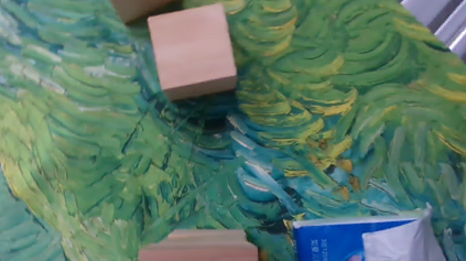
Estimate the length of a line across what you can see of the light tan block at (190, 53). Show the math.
Physical span ≈ 6.0 cm
Edges: (155, 60), (231, 45)
Span in pixels = sqrt((231 - 155)^2 + (60 - 45)^2) = 77 px
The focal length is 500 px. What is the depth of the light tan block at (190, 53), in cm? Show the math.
Distance = focal length * physical span / span in pixels = 500 * 6.0 / 77 = 39.0 cm
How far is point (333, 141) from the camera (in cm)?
43.7
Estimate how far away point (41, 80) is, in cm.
44.8
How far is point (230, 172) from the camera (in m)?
0.44
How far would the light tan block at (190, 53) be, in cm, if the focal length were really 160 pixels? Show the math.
Distance = focal length * physical span / span in pixels = 160 * 6.0 / 77 = 12.5 cm
